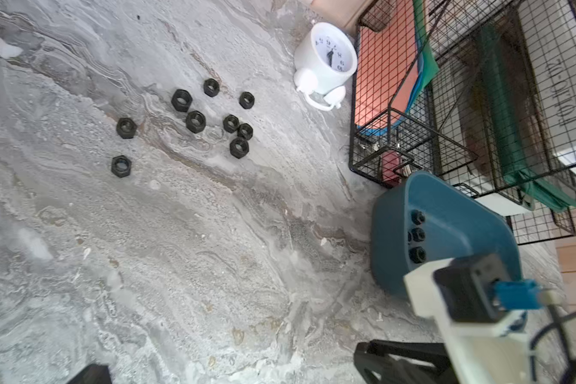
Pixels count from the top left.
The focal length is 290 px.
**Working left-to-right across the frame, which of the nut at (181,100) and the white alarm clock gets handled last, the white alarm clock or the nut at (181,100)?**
the white alarm clock

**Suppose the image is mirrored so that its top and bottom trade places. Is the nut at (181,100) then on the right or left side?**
left

